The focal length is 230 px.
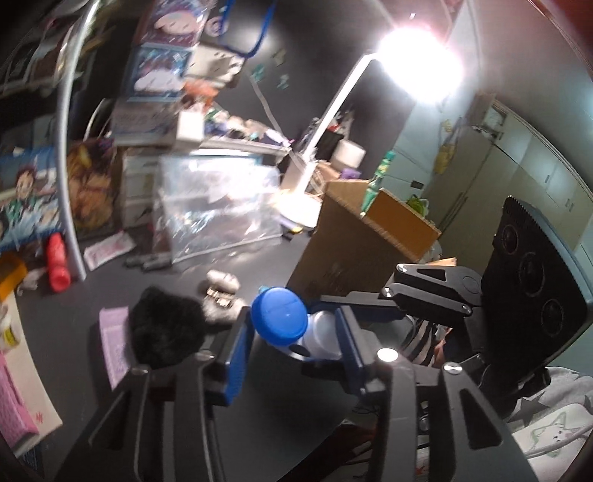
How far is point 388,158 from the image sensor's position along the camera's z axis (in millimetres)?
541

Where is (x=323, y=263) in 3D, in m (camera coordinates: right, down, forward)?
(0.036, 0.029, 0.298)

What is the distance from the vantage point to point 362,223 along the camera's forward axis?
0.750ft

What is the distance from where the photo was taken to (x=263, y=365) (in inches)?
9.53

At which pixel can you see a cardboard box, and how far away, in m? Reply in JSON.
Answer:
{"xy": [352, 253], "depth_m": 0.257}

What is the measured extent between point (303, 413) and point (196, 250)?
0.869 feet

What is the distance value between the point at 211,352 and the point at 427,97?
1644mm

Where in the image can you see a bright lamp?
(416, 62)

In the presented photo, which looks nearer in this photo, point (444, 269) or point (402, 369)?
point (402, 369)

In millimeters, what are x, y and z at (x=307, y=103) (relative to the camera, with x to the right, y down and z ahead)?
(34, -412, 601)

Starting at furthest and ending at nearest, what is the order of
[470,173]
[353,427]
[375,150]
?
[470,173], [375,150], [353,427]

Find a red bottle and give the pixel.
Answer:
(59, 264)

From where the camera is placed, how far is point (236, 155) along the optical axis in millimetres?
371

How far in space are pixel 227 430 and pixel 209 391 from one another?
0.554 feet

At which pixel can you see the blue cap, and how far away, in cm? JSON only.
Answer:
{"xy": [279, 317], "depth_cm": 10.7}

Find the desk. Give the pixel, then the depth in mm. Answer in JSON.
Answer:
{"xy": [259, 261], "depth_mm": 388}

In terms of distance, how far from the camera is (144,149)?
0.269m

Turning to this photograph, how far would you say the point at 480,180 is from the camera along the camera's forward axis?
1950mm

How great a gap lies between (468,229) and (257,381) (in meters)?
2.850

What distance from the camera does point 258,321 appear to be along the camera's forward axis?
0.103m

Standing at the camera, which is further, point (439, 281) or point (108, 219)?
point (108, 219)

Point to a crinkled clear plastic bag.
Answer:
[218,208]

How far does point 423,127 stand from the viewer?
1.226m
